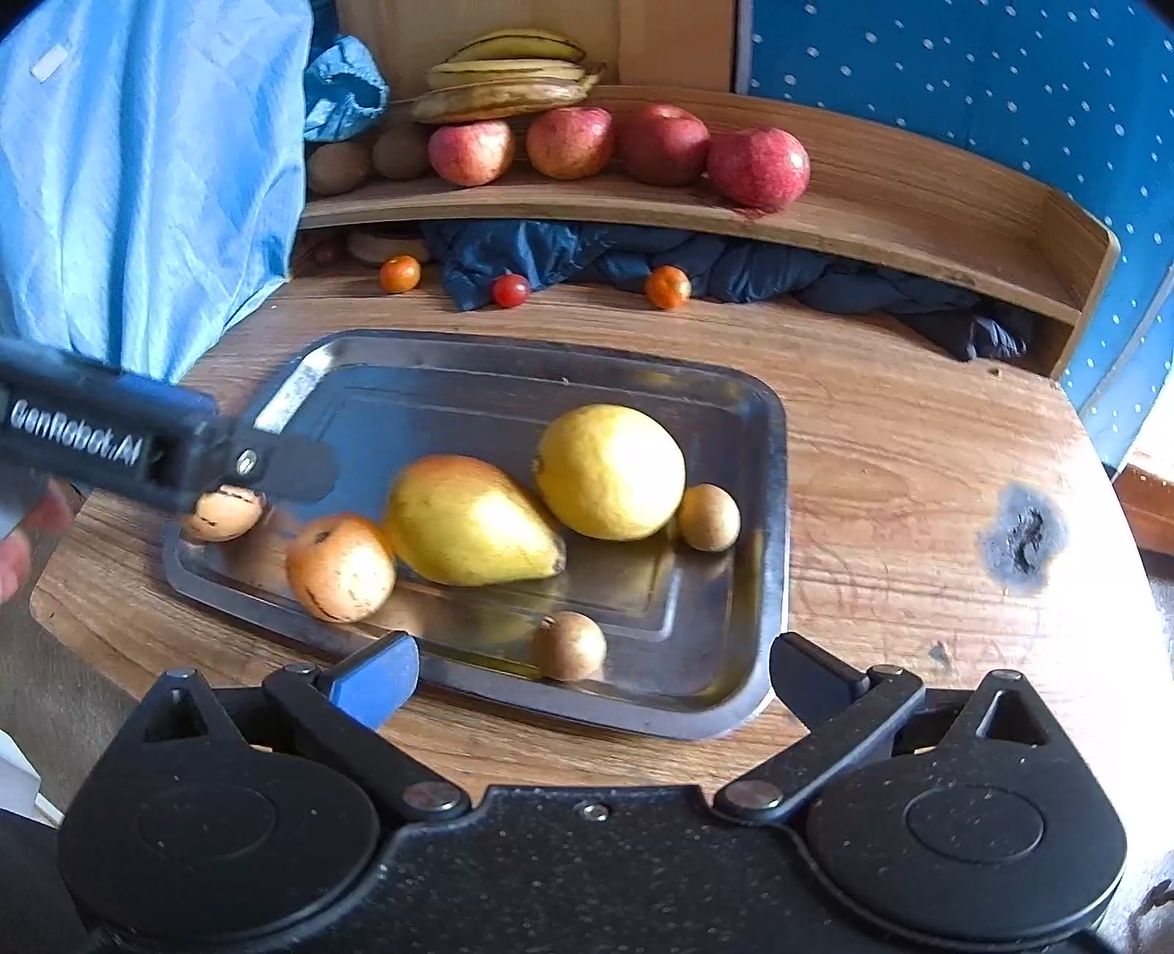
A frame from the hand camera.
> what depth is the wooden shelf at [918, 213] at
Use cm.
About 34.4 cm.
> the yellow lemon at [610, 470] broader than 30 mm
Yes
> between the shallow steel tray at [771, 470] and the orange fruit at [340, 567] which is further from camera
The shallow steel tray lies farther out.
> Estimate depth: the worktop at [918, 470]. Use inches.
Somewhere near 10.4 in.
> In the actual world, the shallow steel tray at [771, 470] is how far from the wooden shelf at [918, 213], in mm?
301 mm
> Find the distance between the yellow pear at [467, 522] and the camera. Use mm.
Approximately 195 mm.
